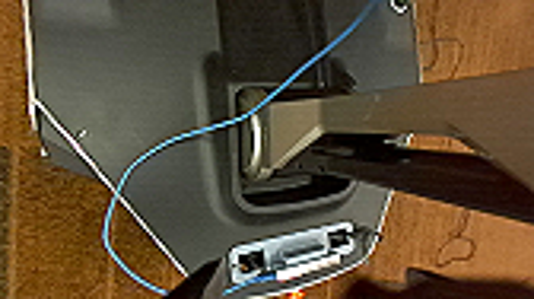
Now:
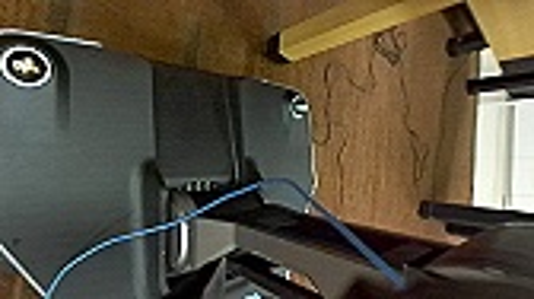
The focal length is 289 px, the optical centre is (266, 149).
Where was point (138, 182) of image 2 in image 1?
[202, 77]
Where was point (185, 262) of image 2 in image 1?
[260, 164]
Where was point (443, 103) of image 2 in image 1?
out of view
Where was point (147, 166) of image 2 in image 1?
[212, 62]
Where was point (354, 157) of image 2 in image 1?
hidden
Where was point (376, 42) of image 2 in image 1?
out of view
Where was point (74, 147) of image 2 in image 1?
[131, 35]
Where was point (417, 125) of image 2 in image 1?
out of view
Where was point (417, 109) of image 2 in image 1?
out of view
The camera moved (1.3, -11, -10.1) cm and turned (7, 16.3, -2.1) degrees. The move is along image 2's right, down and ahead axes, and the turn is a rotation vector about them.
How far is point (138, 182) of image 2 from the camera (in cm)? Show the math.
In image 1: (202, 77)
Lens distortion: small
Corrected for the turn = (202, 77) rotated by (-7, -16.3, 2.1) degrees = (112, 104)
Disparity in y = 104 − 182 = -78 px
Pixels from centre = 104 − 149 = -45 px
Depth = (focal length × move down − pixels from centre × move ahead) / disparity = (289 × (-11) − (-45) × (-10.1)) / (-78) = (-3179 − 454.5) / (-78) = -3633.5 / (-78) = 46.6 cm
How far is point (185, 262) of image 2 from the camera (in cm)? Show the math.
In image 1: (260, 164)
Lens distortion: small
Corrected for the turn = (260, 164) rotated by (-7, -16.3, 2.1) degrees = (173, 200)
Disparity in y = 200 − 262 = -62 px
Pixels from centre = 200 − 149 = 51 px
Depth = (focal length × move down − pixels from centre × move ahead) / disparity = (289 × (-11) − 51 × (-10.1)) / (-62) = (-3179 − (-515.1)) / (-62) = -2663.9 / (-62) = 43.0 cm
